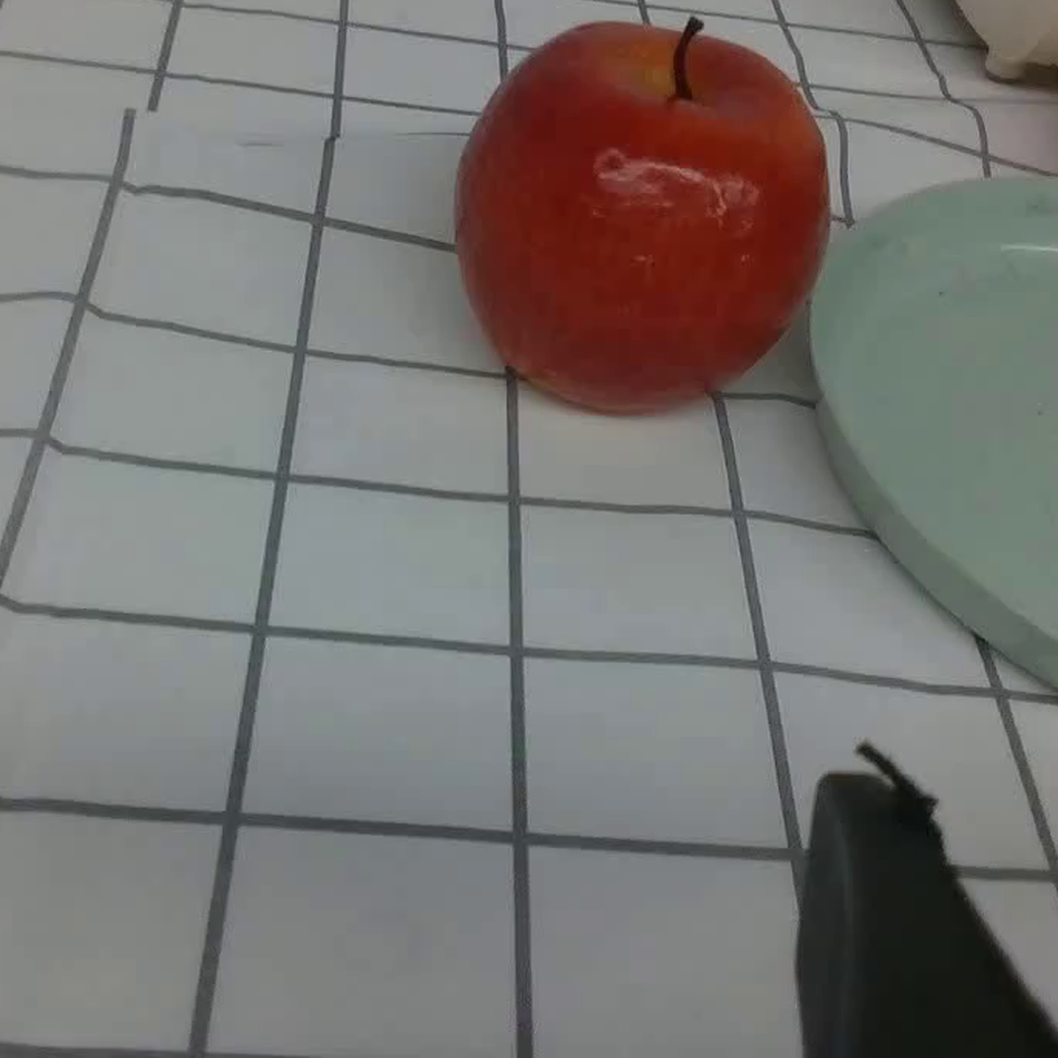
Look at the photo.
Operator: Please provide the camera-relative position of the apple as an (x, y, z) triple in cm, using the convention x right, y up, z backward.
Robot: (2.8, 5.7, -26.1)
